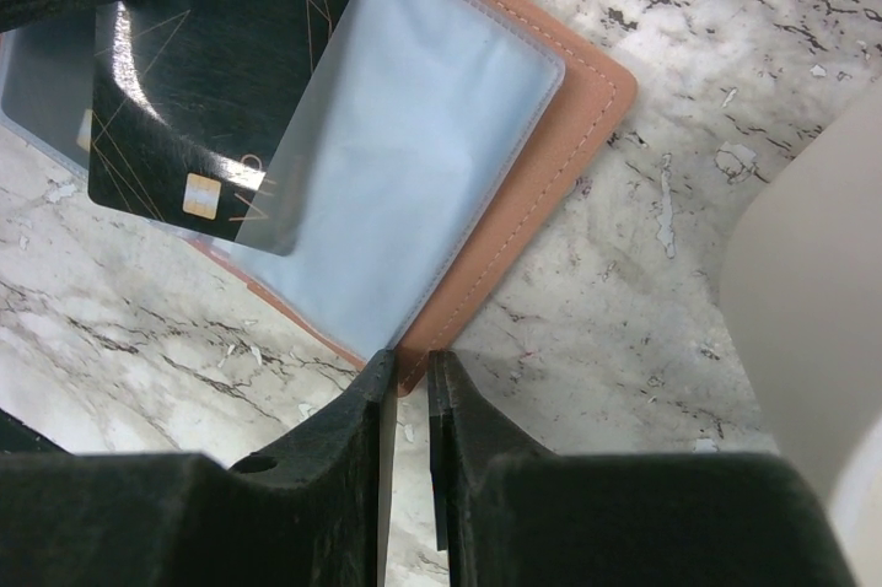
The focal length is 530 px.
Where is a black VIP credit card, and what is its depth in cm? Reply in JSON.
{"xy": [205, 59], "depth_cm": 12.4}
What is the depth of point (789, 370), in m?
0.069
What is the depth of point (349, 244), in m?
0.139
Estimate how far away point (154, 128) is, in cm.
12.9
